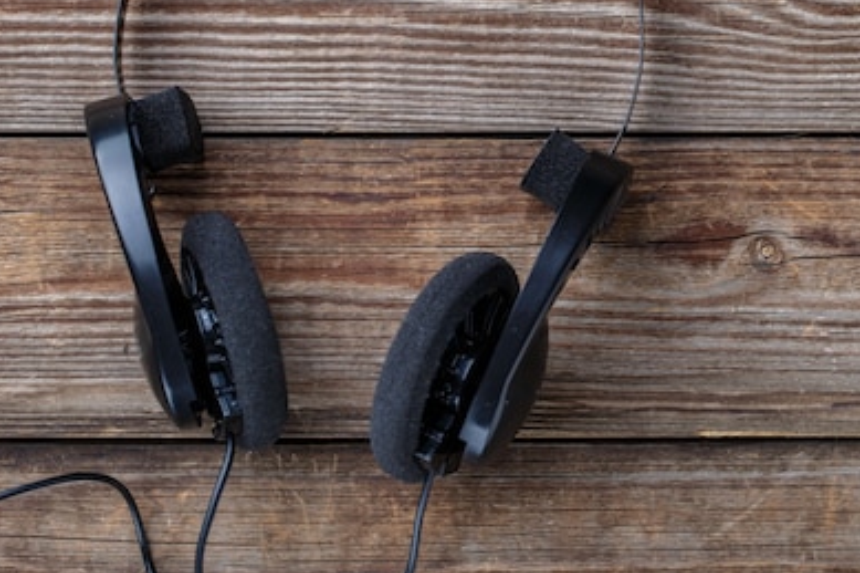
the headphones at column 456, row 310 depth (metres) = 0.43
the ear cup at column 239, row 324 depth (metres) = 0.43
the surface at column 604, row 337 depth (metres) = 0.48
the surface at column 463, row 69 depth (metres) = 0.47
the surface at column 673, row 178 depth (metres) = 0.47
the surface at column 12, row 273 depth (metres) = 0.47
